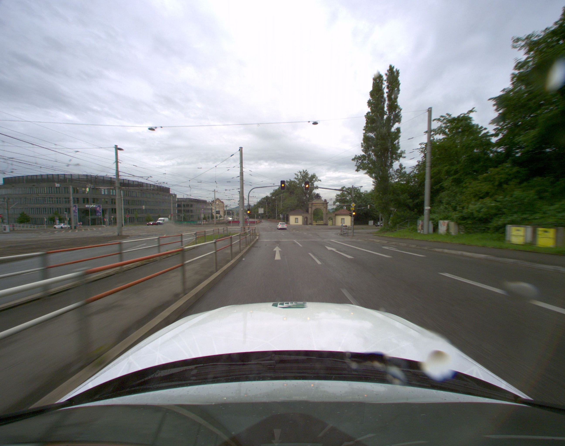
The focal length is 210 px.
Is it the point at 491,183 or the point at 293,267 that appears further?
the point at 491,183

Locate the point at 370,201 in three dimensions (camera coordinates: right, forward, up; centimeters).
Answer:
(2754, 6890, 650)

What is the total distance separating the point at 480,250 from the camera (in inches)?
398

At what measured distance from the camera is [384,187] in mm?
27410

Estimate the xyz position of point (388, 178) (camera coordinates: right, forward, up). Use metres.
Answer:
(13.58, 27.98, 5.60)

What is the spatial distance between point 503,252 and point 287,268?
9393 millimetres

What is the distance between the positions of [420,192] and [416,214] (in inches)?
160

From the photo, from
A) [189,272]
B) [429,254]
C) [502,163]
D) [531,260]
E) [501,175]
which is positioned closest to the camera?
[189,272]

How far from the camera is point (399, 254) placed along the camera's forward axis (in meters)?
10.2

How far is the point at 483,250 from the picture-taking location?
9.77 m

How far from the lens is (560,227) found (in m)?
9.77

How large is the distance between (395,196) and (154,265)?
30244 mm

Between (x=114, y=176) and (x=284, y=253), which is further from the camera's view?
(x=114, y=176)

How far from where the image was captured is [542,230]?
949cm

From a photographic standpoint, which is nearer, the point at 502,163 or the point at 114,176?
the point at 502,163

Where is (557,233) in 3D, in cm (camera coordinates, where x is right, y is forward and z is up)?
(1157, 902, -52)

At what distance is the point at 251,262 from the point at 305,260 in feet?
7.47

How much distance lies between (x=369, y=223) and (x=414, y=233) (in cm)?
5386

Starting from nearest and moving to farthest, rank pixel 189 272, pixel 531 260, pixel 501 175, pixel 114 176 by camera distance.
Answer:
pixel 189 272 < pixel 531 260 < pixel 501 175 < pixel 114 176

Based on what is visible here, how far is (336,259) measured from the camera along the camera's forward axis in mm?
8993

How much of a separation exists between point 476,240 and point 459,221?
155 inches

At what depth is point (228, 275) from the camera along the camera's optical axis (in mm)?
6491

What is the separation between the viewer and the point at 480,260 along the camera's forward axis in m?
8.31
